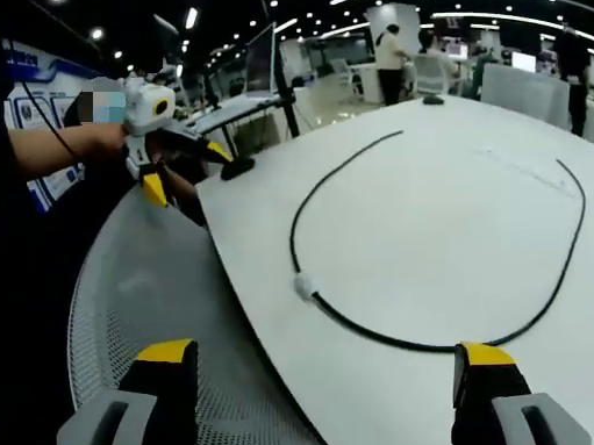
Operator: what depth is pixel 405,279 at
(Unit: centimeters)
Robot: The camera is 25.8cm from pixel 405,279.
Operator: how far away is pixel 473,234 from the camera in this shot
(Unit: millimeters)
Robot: Depth: 275mm.
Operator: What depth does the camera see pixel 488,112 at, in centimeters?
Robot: 68.0cm from the camera.
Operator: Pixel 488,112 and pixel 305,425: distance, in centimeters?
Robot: Around 110.1cm.
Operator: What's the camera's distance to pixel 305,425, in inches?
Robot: About 6.7in from the camera.
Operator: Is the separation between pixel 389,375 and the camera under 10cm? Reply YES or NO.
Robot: NO
